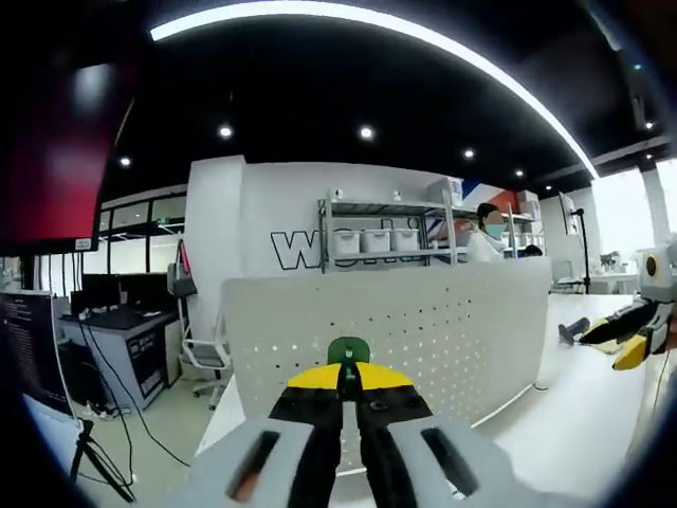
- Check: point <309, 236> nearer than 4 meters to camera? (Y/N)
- Y
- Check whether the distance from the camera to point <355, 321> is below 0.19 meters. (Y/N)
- N
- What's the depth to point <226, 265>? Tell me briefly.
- From the viewpoint of this photo, point <226, 265> is 2.20 meters away.
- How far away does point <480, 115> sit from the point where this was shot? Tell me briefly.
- The z-distance from the camera to point <480, 115> is 2.13 meters.
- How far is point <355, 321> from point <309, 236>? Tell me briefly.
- Point <355, 321> and point <309, 236> sit about 2.49 meters from each other.
